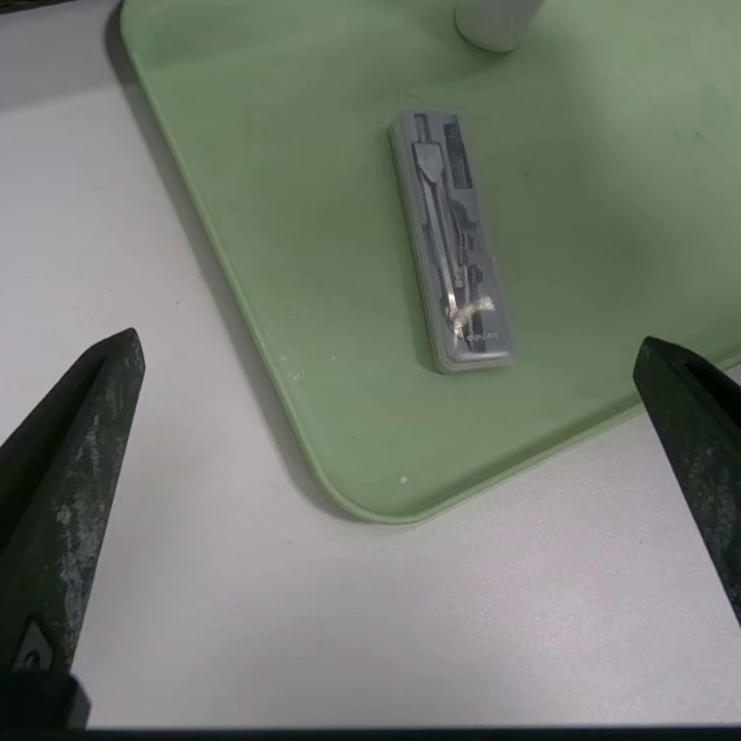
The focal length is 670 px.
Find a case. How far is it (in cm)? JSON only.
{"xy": [452, 238], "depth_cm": 28.7}
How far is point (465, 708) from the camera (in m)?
0.250
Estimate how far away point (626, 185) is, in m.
0.331
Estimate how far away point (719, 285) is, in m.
0.327
